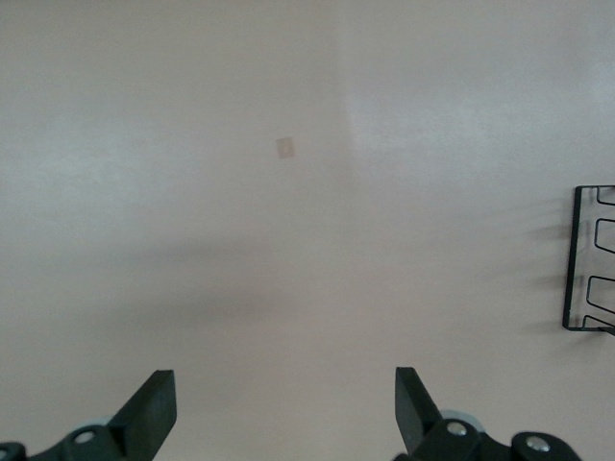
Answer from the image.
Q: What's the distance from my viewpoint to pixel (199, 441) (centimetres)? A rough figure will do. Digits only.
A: 63
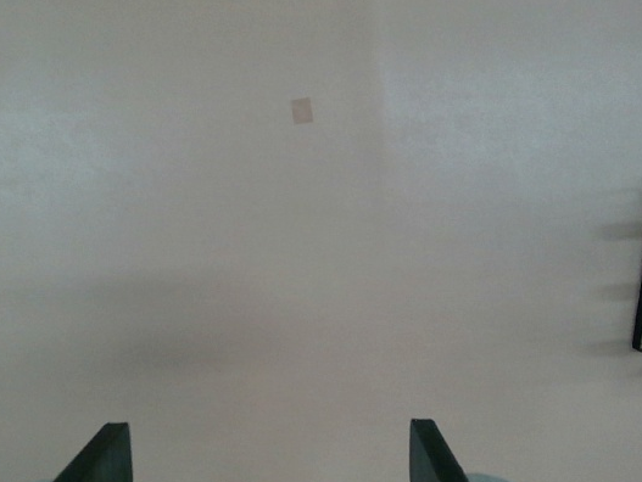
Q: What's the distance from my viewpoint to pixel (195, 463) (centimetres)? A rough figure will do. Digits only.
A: 63
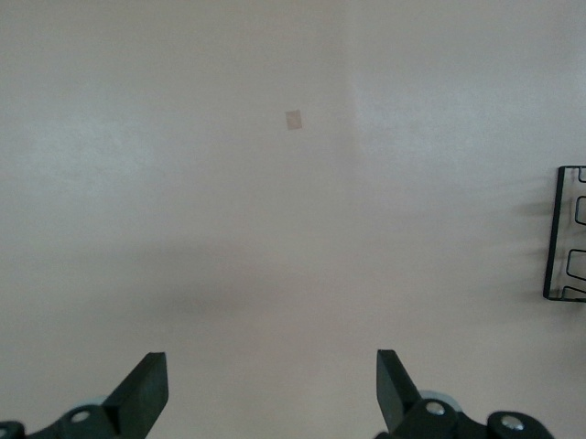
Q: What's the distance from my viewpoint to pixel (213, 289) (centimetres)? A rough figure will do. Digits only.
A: 62
